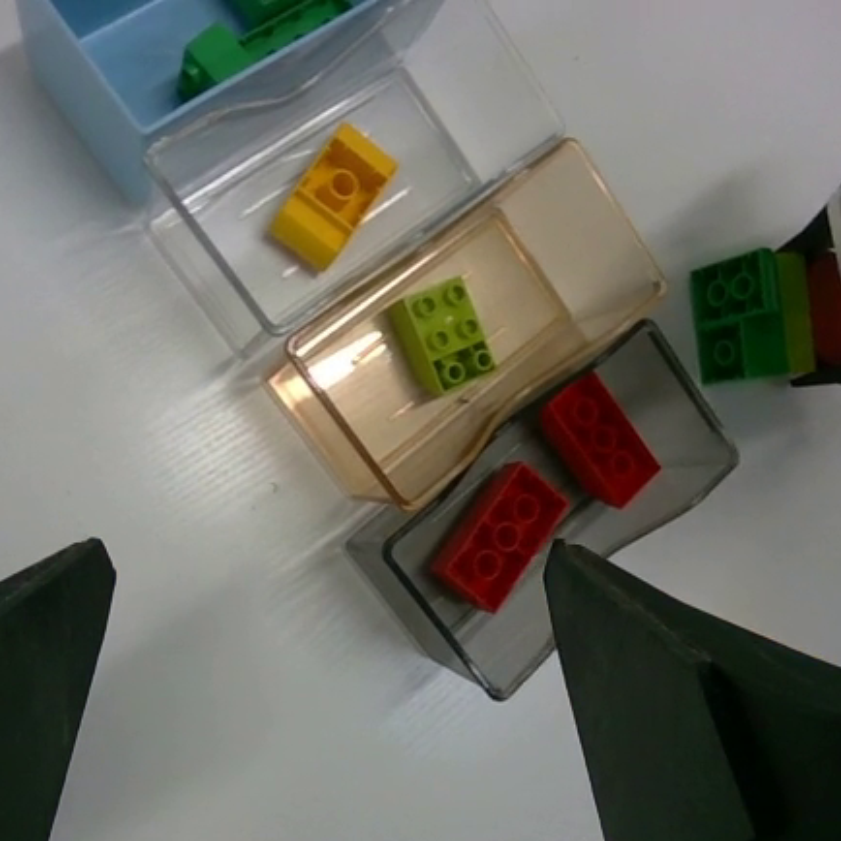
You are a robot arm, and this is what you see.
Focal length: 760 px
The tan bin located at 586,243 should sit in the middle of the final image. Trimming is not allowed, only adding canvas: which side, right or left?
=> right
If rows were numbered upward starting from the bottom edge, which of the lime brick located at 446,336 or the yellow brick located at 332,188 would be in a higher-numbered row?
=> the yellow brick
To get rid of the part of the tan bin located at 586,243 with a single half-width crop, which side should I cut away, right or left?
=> right
